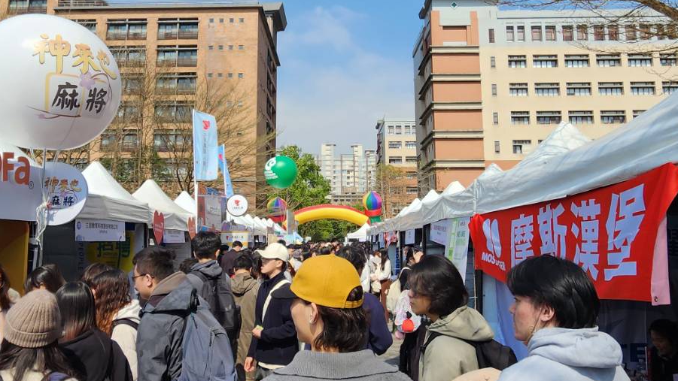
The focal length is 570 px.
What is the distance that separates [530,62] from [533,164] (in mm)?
56261

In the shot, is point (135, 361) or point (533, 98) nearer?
point (135, 361)

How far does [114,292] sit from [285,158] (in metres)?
11.9

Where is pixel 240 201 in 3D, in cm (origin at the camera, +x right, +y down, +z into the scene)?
(-254, 25, 1476)

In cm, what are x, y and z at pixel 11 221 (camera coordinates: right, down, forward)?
(-368, 34, 639)

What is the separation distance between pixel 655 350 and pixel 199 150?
869cm

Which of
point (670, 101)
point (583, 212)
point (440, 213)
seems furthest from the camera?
point (440, 213)

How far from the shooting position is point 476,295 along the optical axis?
6.28 m

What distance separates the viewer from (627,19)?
21.5ft

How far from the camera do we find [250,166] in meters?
27.7

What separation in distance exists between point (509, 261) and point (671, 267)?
1212 millimetres

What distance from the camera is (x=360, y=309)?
1725 mm

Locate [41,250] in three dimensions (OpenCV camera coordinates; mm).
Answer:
(-2823, 564, 5405)

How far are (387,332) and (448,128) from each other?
54.0 meters

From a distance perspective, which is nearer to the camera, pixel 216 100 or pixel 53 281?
pixel 53 281

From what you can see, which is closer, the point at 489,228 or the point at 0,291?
the point at 0,291

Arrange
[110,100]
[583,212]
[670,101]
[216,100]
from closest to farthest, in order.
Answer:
[670,101] → [583,212] → [110,100] → [216,100]

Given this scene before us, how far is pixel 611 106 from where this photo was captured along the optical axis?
56877 mm

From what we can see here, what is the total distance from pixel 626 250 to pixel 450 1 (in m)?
59.7

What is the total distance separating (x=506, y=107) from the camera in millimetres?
56648

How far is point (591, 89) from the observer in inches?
2234

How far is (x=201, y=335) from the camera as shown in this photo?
356 centimetres

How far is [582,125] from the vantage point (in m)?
56.6
